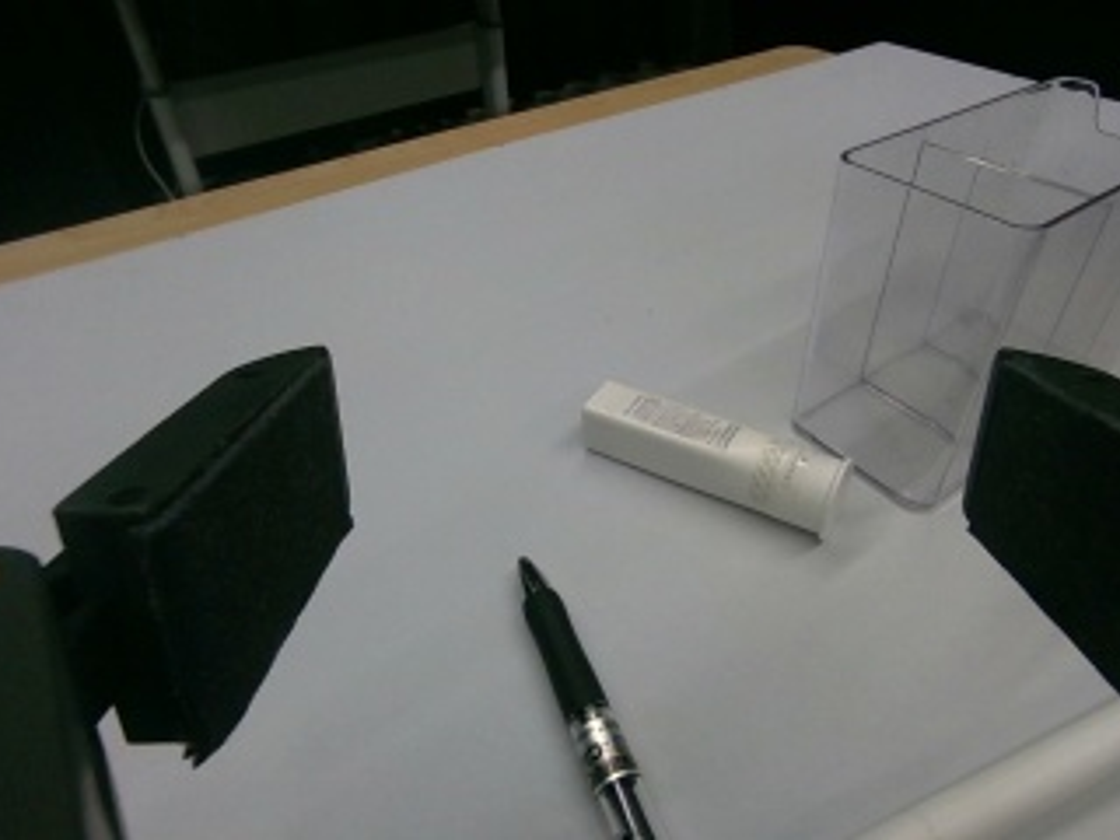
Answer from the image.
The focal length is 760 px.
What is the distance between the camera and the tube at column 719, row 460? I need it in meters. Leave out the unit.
0.239
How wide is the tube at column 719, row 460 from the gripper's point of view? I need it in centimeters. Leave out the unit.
2.4
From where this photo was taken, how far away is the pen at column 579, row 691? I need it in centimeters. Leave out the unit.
18.9
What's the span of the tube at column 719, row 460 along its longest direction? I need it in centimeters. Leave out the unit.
8.8
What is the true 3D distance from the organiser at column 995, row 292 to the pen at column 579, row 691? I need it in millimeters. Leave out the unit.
146
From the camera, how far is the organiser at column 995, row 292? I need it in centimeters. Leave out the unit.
19.2
